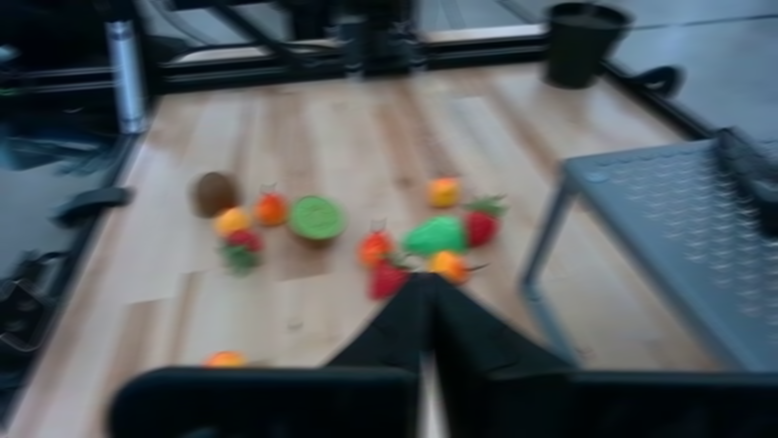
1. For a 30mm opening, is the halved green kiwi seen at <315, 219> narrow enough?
No
